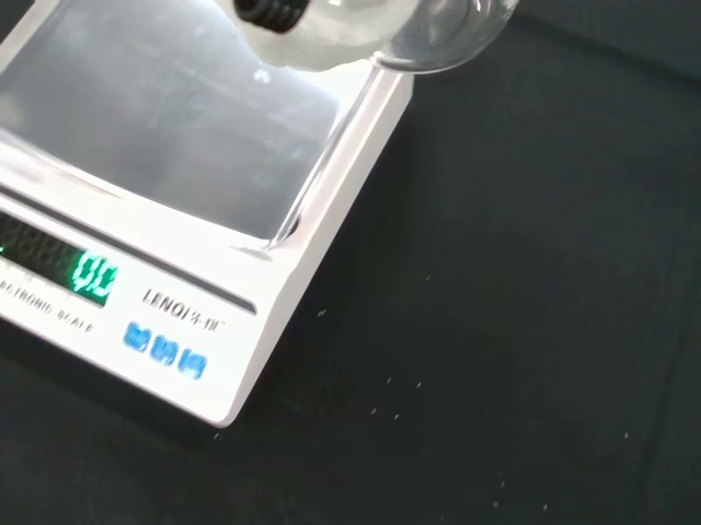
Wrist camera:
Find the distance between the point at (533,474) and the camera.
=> 35.2 cm.
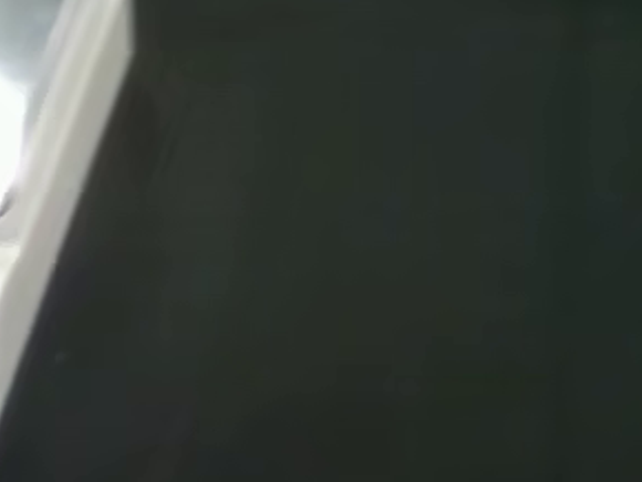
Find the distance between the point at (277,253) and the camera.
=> 54.8 cm.
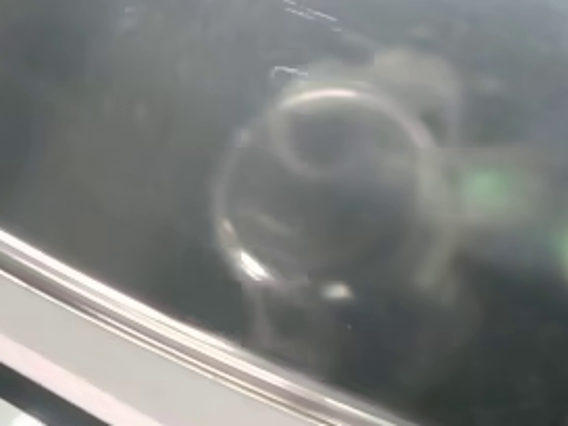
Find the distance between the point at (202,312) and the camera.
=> 20.7 cm.
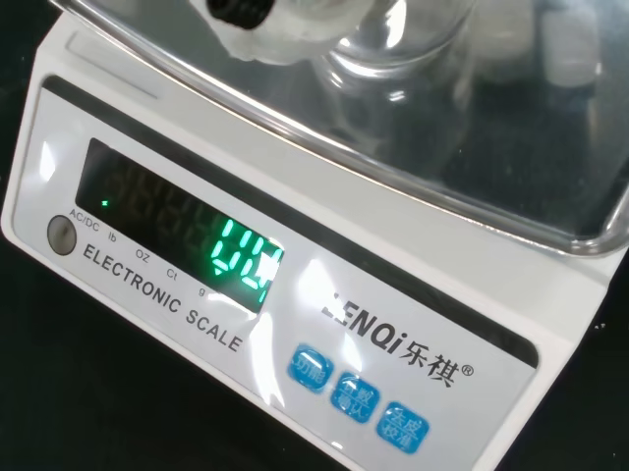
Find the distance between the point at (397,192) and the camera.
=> 15.5 cm.
